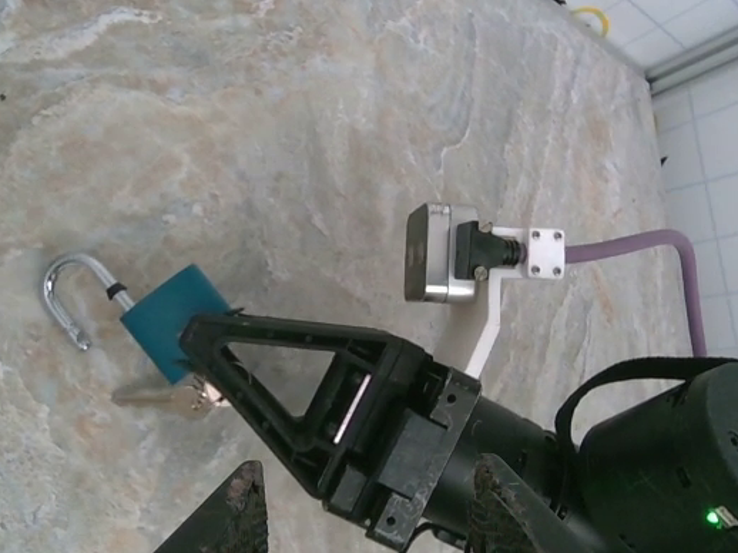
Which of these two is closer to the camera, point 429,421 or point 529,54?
point 429,421

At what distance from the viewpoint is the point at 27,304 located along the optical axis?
0.22m

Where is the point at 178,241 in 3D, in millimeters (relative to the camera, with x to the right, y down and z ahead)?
(-92, -17, 270)

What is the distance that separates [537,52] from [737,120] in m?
0.34

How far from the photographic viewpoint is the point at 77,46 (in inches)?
10.18

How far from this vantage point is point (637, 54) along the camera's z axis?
730 mm

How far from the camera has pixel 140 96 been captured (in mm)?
273

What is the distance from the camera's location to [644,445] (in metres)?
0.18

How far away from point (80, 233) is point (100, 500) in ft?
0.37

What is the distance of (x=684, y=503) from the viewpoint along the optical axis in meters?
0.17

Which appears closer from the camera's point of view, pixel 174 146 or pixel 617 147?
pixel 174 146

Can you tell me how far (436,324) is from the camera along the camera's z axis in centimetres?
37.4

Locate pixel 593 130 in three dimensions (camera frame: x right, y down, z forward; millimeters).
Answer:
(231, -150, 580)

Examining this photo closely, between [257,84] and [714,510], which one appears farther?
[257,84]

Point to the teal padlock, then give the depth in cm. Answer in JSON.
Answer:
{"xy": [175, 319], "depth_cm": 21.8}

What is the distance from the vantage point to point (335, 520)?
293mm

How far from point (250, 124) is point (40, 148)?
0.11 meters

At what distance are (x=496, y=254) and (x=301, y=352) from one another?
0.13 metres
